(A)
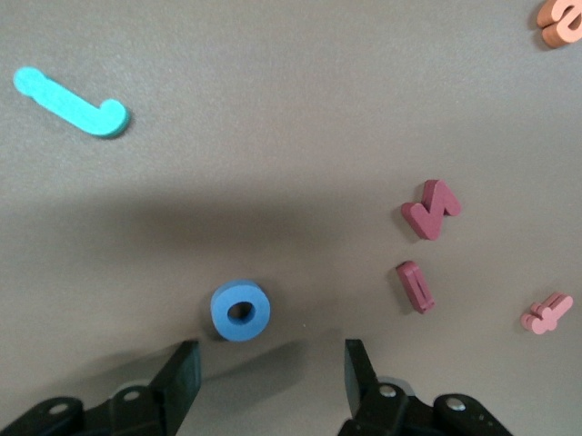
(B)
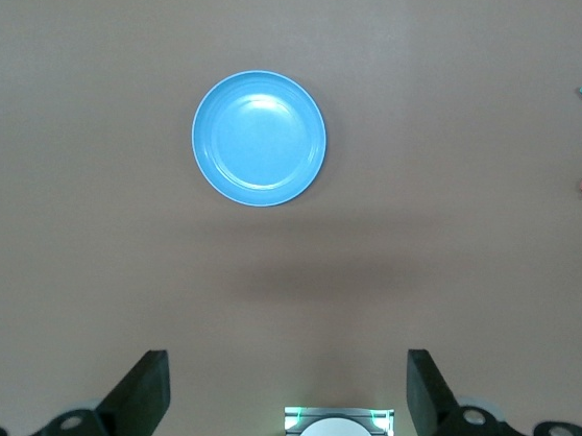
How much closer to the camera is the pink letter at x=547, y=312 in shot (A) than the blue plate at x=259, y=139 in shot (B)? 0.404 metres
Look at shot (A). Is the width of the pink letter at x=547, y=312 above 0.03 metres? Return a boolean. False
